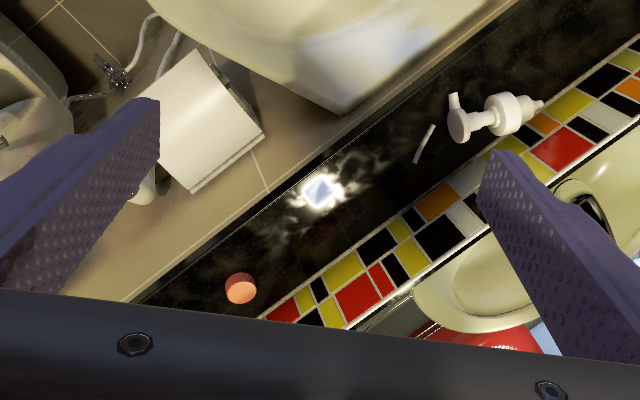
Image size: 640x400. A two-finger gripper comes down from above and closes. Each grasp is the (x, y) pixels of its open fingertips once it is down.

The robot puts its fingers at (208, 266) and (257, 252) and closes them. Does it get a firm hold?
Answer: No

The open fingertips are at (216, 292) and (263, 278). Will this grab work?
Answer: Yes

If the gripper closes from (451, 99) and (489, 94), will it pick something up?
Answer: No

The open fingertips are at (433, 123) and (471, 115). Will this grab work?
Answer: Yes

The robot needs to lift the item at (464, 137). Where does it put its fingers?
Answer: [[435, 122], [468, 112]]

